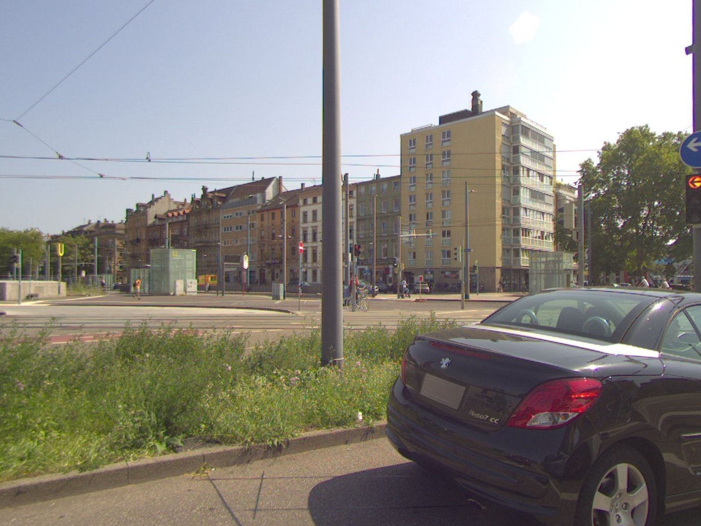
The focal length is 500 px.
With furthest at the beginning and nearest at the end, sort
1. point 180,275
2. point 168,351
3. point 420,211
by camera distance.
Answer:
point 420,211 > point 180,275 > point 168,351

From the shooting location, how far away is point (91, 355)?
20.3 ft

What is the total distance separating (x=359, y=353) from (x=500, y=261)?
62.1 metres

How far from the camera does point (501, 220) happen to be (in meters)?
67.1

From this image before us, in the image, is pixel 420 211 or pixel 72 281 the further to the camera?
pixel 420 211

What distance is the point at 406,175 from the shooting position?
75545 millimetres

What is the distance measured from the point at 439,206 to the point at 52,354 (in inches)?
2691

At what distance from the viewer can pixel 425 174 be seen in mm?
72957

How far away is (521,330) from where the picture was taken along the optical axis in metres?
3.19

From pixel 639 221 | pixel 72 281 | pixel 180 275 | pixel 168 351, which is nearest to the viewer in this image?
pixel 168 351

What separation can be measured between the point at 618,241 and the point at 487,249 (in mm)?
16430

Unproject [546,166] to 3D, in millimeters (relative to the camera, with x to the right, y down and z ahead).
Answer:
(29493, -13878, 75344)

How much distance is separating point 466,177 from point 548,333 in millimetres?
67839

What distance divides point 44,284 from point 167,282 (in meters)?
9.69

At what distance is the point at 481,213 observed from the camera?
6660 centimetres

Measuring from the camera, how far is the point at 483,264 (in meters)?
66.4

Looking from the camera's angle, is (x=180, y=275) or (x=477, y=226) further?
(x=477, y=226)

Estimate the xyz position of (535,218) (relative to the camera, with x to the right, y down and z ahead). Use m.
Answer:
(26.59, -6.05, 71.91)

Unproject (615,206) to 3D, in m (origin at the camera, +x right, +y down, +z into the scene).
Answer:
(33.35, -6.87, 62.83)

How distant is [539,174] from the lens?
7366cm

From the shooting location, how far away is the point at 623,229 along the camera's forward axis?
68.7 metres

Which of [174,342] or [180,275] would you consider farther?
[180,275]

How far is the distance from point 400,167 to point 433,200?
8.03m
